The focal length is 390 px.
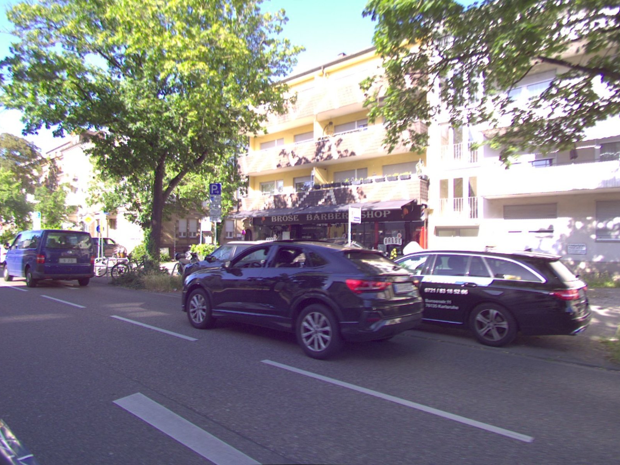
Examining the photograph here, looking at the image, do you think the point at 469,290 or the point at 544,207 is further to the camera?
the point at 544,207

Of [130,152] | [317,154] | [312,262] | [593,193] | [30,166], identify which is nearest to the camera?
[312,262]

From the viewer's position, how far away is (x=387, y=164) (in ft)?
68.8

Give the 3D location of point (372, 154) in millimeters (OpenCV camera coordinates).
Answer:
(3390, -4102, 20995)

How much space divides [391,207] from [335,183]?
4.77 metres

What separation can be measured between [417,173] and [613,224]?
8.25 metres

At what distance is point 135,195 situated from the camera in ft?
99.7

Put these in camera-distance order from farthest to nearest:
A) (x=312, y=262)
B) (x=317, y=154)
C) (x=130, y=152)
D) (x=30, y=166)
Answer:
(x=30, y=166) → (x=317, y=154) → (x=130, y=152) → (x=312, y=262)

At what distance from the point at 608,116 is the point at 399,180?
11.5 meters

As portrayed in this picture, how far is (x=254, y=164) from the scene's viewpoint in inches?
1004

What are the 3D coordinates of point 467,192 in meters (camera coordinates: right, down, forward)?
(9.01, -2.24, 22.36)

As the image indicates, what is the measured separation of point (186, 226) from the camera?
37.0m

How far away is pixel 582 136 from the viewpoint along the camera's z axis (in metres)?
7.73

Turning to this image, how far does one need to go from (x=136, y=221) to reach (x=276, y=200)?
13490 mm

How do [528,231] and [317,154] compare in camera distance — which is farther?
[317,154]

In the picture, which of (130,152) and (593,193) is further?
(593,193)

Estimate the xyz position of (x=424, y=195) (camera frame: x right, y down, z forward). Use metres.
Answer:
(5.47, -1.71, 18.56)

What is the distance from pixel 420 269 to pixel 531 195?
46.9 feet

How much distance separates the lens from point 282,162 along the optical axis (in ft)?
78.2

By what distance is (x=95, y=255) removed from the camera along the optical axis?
13.0 meters

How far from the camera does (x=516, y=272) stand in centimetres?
595

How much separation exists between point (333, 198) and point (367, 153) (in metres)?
2.98

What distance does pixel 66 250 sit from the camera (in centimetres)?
1235
